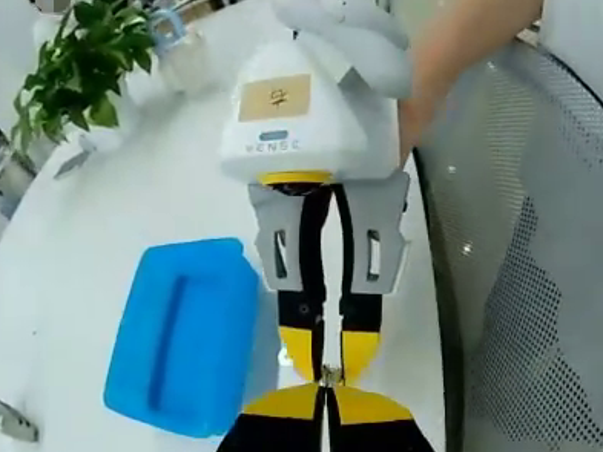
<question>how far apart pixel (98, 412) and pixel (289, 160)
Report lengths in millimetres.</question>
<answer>366</answer>
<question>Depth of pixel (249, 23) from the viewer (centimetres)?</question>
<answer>92.5</answer>
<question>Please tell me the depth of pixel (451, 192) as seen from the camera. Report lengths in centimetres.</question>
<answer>29.4</answer>
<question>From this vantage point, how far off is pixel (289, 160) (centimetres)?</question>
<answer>10.1</answer>
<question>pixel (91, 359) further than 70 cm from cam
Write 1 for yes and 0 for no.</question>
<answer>0</answer>
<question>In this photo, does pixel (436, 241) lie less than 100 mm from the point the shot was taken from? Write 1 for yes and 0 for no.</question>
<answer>0</answer>
